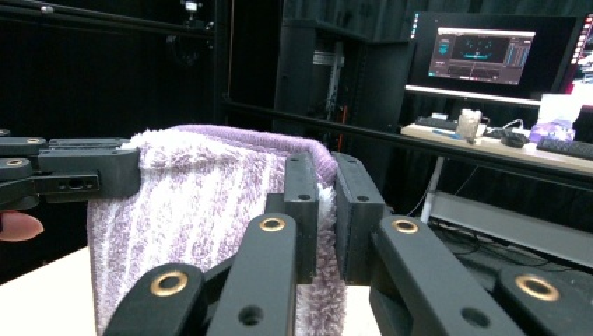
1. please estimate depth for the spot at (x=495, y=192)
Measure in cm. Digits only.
174.3
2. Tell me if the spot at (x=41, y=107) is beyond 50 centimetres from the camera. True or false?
True.
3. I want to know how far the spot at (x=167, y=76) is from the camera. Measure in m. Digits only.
1.317
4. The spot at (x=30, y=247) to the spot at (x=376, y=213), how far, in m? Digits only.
1.520
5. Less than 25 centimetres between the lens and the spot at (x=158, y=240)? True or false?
True.
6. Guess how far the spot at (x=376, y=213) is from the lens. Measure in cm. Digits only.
8.0
